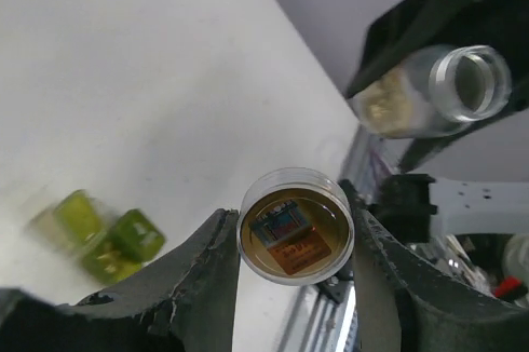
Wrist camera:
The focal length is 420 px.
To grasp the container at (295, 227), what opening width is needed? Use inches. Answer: About 1.4 inches.
